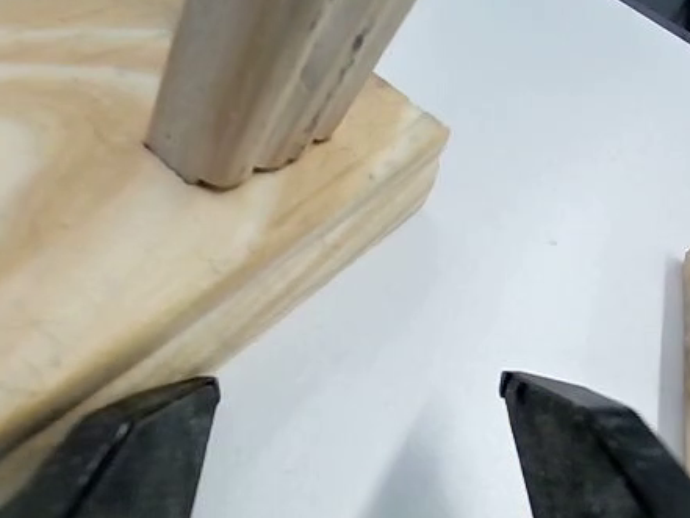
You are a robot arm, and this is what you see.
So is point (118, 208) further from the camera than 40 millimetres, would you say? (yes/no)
Yes
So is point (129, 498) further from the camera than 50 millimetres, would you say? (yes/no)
Yes
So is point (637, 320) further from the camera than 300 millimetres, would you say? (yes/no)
No
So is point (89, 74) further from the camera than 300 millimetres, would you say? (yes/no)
No
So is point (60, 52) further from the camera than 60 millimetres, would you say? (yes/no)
Yes
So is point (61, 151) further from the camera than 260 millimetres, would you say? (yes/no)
No
